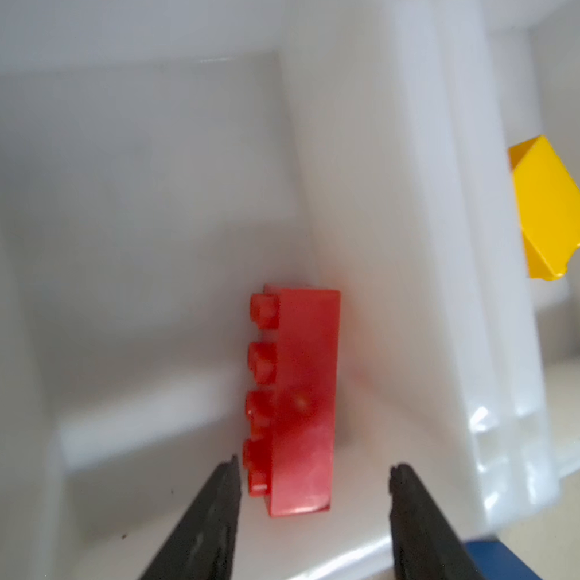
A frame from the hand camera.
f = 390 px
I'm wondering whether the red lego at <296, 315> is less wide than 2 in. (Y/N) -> Y.
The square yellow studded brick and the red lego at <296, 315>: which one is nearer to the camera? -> The red lego.
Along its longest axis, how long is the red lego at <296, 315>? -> 2.5 in.
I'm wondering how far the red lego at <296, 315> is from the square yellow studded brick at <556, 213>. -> 3.9 in.
